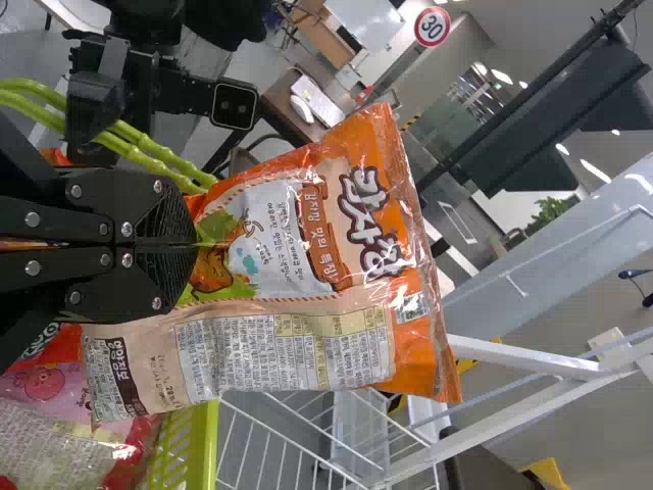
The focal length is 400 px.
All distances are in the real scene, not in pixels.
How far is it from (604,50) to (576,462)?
1.45m

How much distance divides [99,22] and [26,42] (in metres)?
1.29

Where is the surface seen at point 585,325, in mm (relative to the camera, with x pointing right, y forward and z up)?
(1024, 1606, -333)

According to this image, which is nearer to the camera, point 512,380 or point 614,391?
point 614,391

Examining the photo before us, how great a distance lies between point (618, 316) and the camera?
1518 millimetres

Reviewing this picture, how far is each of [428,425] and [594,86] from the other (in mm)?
1409

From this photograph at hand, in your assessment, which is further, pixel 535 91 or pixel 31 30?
pixel 31 30

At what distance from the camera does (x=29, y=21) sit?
2128mm

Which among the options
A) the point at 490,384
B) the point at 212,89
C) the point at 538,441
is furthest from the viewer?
the point at 490,384

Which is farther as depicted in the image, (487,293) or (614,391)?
(487,293)

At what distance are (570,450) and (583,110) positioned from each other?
1.22m

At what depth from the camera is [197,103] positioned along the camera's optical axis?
433 mm

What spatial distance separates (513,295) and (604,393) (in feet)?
2.02

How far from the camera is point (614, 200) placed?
192.8 centimetres

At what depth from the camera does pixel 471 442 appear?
0.46 m

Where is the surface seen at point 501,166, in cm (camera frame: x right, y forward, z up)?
(70.6, 166.0, 31.5)

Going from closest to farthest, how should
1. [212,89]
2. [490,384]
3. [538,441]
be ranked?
[212,89], [538,441], [490,384]

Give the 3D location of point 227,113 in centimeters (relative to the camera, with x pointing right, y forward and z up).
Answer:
(-11.3, 43.5, 14.0)

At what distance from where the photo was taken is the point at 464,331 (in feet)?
6.74

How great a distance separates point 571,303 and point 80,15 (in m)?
2.05

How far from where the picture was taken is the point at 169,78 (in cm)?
42.3

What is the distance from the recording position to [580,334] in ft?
5.26

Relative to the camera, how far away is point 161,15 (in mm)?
412
